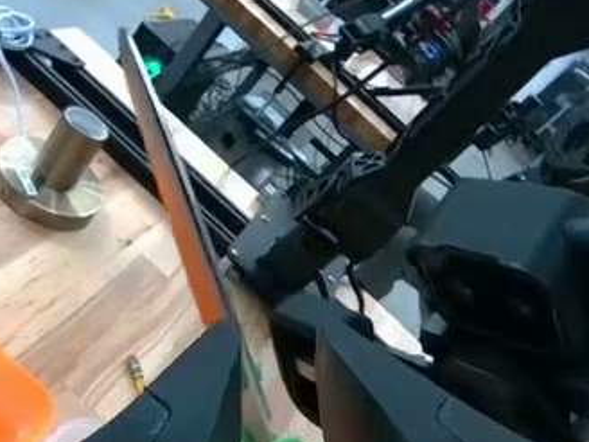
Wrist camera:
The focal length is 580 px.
Own-frame vertical TCP shift toward the blades at pixel 178,191 - up
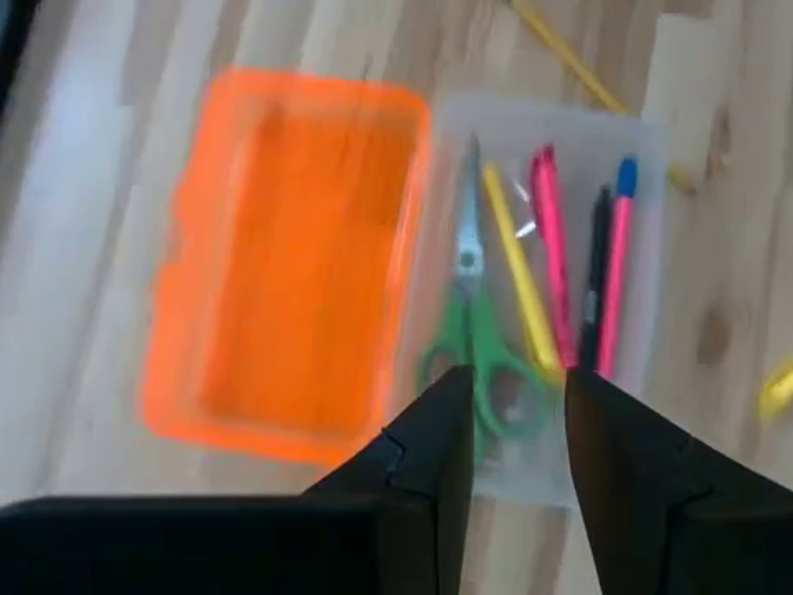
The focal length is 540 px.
Own-frame vertical TCP shift toward the blue cap at pixel 626,176 - up
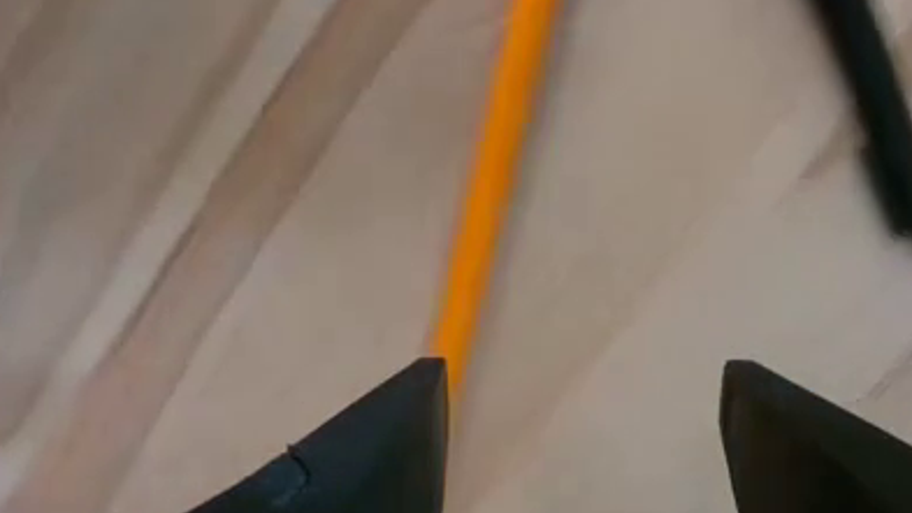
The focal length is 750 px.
Own-frame vertical TCP shift toward the orange pencil at pixel 511,100 - up
